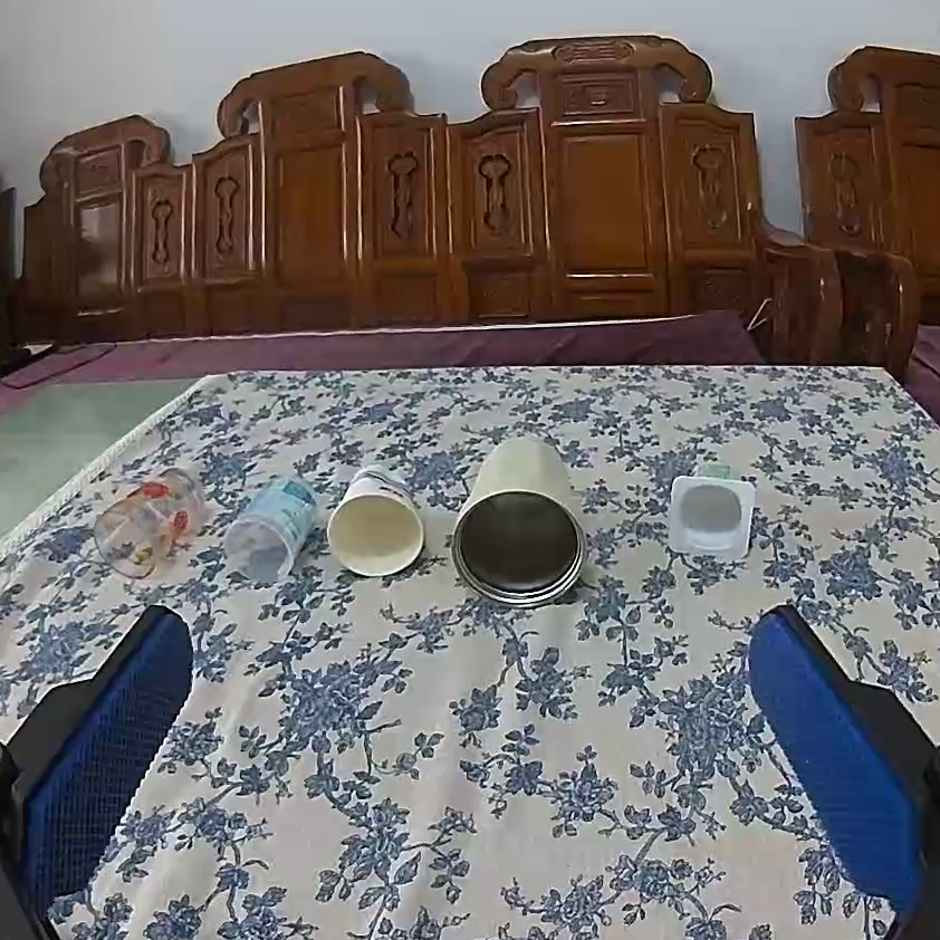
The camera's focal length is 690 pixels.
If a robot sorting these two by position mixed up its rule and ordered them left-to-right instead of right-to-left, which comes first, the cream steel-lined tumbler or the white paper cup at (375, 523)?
the white paper cup
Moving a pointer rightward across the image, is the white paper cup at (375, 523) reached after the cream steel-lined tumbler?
no
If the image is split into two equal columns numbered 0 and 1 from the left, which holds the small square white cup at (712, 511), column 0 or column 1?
column 1
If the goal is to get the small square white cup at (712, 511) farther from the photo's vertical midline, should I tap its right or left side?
left
